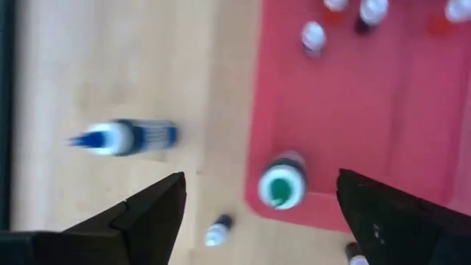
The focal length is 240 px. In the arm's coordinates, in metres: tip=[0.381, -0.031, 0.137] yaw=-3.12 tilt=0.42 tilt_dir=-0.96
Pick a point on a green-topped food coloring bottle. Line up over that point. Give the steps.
Green-topped food coloring bottle: at (280, 186)
Where the gripper would land: (272, 161)
Error right in the image: about 0.007 m
Error up in the image: about -0.014 m
Image right, in the arm's axes = (cos(yaw), sin(yaw)) = (cos(-3.12), sin(-3.12)) = (-1.000, -0.022)
Image up, in the arm's axes = (-sin(yaw), cos(yaw)) = (0.022, -1.000)
Move = error right * image right + error up * image up = 0.007 * (-1.000, -0.022) + (-0.014) * (0.022, -1.000) = (-0.007, 0.014) m
New position = tip + move = (0.381, -0.031) + (-0.007, 0.014) = (0.374, -0.017) m
Length of the move = sqrt((-0.007)^2 + 0.014^2) = 0.016 m
Lined up already (within 0.02 m)? 0.016 < 0.02, so yes
